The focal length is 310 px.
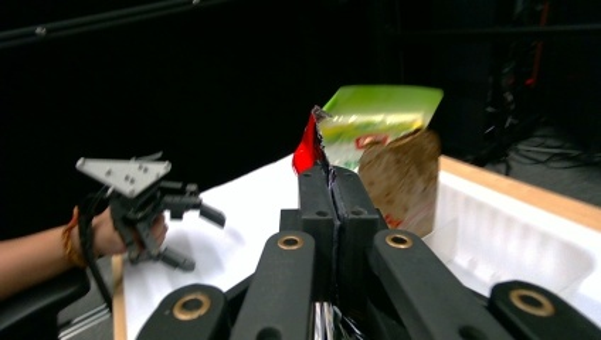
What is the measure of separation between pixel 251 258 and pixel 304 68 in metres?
1.14

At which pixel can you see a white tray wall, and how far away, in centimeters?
(512, 234), 28.2 centimeters

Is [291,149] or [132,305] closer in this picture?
[132,305]

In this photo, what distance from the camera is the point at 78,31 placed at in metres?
0.95

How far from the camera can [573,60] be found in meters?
1.44

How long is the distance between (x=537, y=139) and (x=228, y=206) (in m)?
1.92

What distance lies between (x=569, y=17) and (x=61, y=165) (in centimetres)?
225.5

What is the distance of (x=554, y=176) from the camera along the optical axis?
1.44 meters

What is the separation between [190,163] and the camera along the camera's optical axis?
1.29 m

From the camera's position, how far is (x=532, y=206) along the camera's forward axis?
1.409 ft

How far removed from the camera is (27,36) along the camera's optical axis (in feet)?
2.96

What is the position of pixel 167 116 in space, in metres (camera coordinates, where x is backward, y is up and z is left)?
(-1.177, 0.208, 0.504)

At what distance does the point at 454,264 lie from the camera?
0.35 meters

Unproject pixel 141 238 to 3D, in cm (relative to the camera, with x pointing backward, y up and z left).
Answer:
(-36.7, -8.1, 19.0)

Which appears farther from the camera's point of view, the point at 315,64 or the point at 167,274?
the point at 315,64

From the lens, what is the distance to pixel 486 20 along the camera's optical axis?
130.4cm

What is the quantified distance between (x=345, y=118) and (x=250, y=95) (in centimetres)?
104.5

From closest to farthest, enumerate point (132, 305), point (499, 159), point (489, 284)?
point (489, 284), point (132, 305), point (499, 159)
